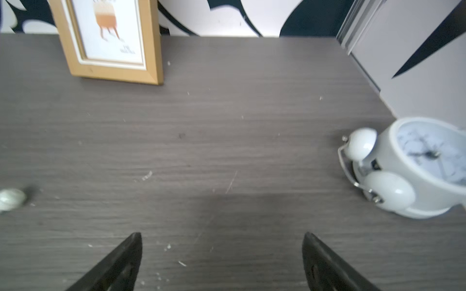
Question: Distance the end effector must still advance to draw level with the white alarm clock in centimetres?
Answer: 5.6

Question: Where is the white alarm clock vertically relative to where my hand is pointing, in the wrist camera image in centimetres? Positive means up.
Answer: 1.2

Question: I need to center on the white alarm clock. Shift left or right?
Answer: right

